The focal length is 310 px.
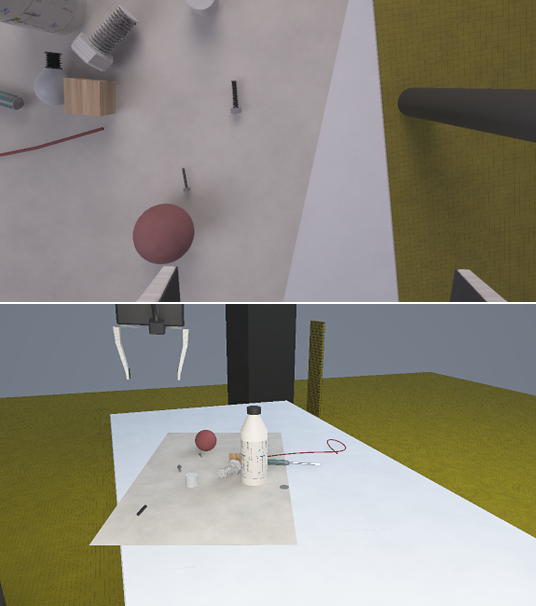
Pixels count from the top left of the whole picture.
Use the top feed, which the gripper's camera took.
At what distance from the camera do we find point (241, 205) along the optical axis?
33.0 centimetres

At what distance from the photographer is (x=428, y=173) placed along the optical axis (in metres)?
1.036

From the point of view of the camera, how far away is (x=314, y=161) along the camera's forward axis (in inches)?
12.68

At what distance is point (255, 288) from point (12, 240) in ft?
0.868

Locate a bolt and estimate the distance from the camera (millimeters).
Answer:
(234, 99), 300 millimeters

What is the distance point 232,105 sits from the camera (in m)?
0.308

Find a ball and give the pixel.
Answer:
(163, 233)

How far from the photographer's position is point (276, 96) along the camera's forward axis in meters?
0.307

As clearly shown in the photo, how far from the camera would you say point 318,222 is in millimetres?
336

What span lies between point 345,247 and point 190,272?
173 mm

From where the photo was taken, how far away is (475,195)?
41.56 inches

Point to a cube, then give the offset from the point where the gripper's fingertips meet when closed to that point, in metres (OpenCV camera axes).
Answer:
(88, 96), offset (-0.175, -0.102, 0.152)

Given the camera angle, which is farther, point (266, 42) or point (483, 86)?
point (483, 86)

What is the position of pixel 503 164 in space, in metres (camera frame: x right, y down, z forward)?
(0.783, 0.046, 1.036)

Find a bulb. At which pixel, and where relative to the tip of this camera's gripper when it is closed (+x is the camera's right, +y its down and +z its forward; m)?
(51, 80), offset (-0.207, -0.116, 0.151)

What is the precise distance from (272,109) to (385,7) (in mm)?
803

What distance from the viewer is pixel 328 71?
0.996 feet

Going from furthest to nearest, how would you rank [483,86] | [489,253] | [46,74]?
[489,253] > [483,86] > [46,74]

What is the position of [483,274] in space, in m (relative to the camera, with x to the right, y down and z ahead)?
(0.773, 0.443, 1.119)

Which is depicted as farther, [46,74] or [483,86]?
[483,86]

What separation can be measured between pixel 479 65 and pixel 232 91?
38.53 inches
